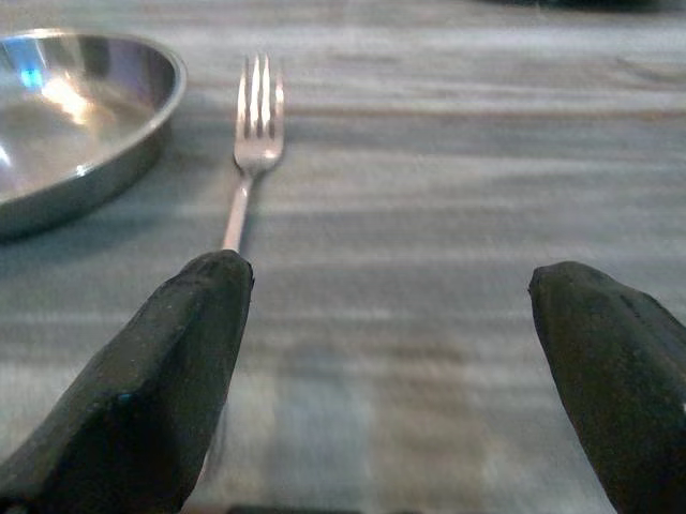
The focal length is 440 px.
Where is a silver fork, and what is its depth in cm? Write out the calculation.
Location: (258, 147)
Edge pixels: (233, 151), (280, 156)
Size in pixels = √((280 − 233)² + (156 − 151)²) = 47 px
Actual size ≈ 2.0 cm
Depth = focal length × actual size ÷ size in pixels = 440 × 2.0 ÷ 47 = 18.7 cm
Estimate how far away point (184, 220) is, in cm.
15.6
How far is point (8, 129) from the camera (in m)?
0.192
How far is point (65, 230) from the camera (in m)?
0.151
